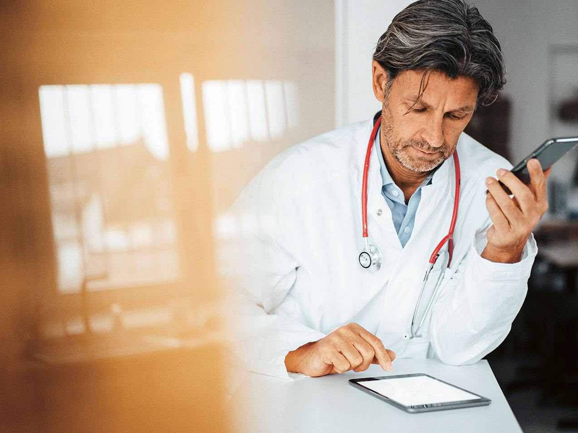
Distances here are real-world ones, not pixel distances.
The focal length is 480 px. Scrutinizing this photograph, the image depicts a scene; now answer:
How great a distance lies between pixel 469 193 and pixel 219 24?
839 millimetres

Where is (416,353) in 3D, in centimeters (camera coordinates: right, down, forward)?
(24, 26, 91)

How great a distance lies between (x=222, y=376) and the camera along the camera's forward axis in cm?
23

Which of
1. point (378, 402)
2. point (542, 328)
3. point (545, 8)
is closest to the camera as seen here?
point (378, 402)

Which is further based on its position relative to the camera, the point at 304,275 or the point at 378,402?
the point at 304,275

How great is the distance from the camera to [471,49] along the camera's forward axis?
32.3 inches

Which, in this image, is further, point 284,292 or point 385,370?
point 284,292

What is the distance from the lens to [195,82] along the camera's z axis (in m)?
0.21

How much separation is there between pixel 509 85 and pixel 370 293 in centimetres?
416

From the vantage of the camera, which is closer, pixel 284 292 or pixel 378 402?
pixel 378 402

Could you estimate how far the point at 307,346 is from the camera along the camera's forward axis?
29.3 inches

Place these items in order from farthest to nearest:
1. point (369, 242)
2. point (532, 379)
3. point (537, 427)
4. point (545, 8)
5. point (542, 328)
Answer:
point (545, 8), point (542, 328), point (532, 379), point (537, 427), point (369, 242)

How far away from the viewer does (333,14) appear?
0.44 m

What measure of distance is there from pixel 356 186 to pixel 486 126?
12.4 ft

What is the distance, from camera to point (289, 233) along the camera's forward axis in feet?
3.00

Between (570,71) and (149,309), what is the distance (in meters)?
5.05

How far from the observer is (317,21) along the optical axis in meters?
0.33

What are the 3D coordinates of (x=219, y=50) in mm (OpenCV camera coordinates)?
(-32, -76, 221)

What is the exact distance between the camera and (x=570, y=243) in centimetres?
356

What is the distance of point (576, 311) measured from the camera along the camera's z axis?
225cm

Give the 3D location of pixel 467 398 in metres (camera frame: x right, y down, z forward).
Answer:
(0.22, 0.23, 0.60)

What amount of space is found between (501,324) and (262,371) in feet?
1.42

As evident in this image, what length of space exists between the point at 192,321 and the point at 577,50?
5.07m
